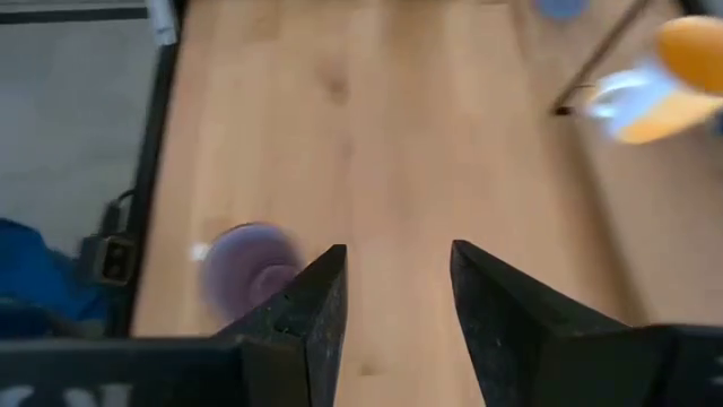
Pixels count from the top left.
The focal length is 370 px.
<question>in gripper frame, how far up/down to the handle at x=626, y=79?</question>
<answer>up by 4.5 centimeters</answer>
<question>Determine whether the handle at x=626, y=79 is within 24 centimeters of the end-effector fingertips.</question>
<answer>no</answer>
